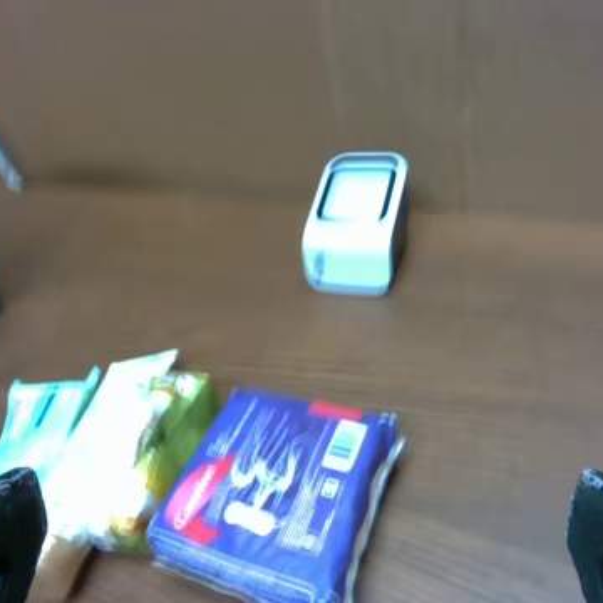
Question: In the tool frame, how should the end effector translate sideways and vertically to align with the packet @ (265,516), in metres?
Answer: left: 0.023 and down: 0.174

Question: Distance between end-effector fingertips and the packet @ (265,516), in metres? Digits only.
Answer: 0.238

